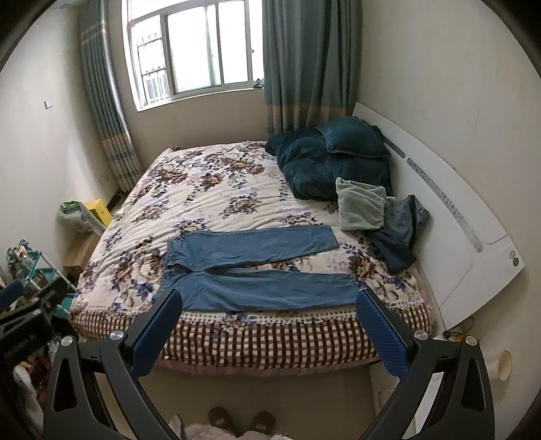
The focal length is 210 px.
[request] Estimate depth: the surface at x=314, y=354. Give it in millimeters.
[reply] 602
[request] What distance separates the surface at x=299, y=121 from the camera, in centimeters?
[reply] 176
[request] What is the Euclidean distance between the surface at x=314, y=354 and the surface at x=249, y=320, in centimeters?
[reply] 26
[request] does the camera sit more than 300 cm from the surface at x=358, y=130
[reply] no
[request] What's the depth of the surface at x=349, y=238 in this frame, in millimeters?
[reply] 966
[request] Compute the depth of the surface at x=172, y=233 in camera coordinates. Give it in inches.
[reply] 40
